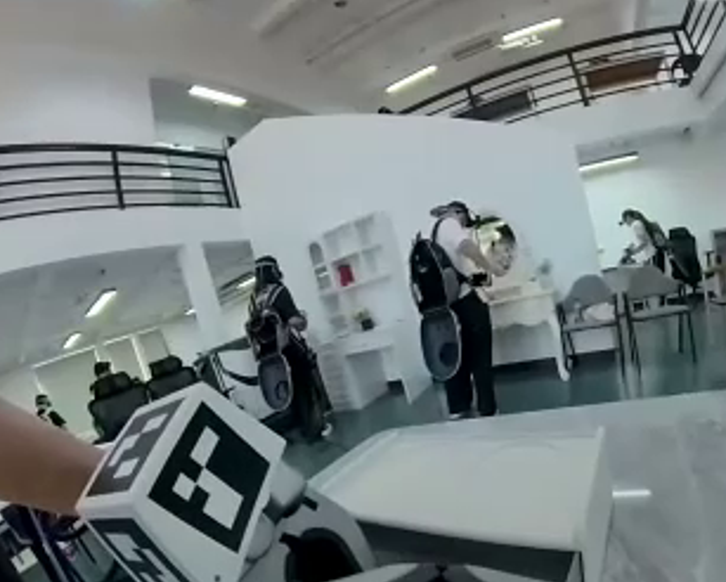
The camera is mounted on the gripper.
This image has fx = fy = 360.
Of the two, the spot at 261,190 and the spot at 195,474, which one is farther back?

That would be the spot at 261,190.

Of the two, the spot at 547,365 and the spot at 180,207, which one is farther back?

That would be the spot at 180,207.

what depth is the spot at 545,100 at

Estimated at 420 cm.

